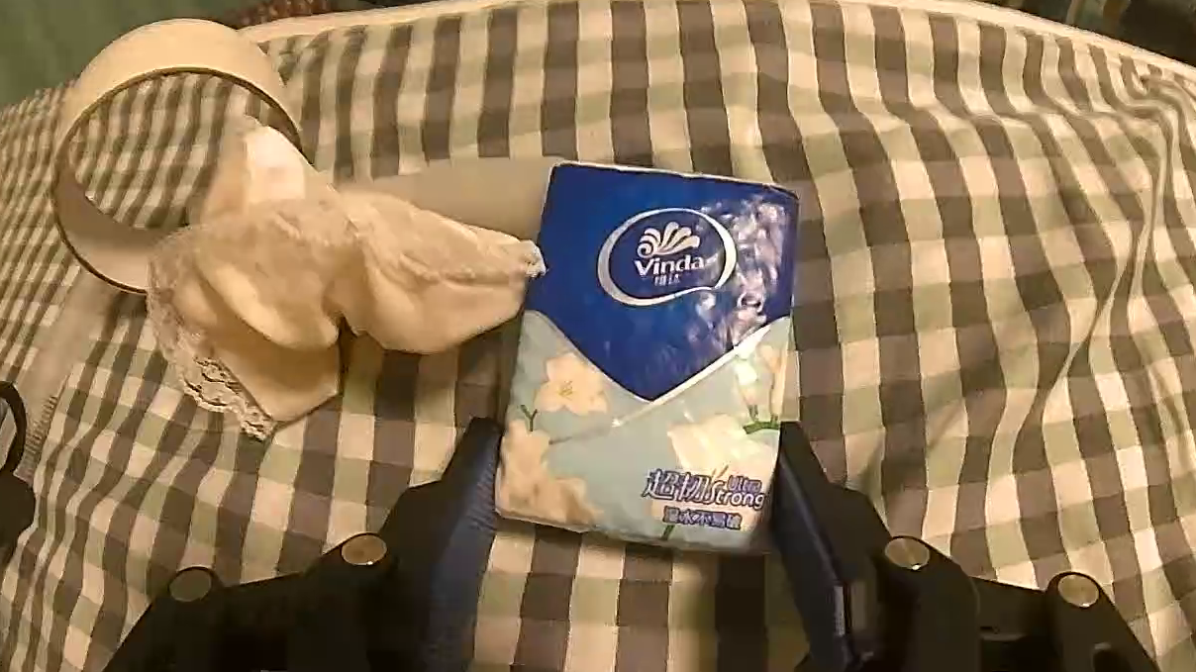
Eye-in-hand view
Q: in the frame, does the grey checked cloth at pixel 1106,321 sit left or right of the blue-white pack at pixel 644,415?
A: Right.
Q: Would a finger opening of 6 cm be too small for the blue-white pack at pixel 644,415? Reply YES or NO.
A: NO.
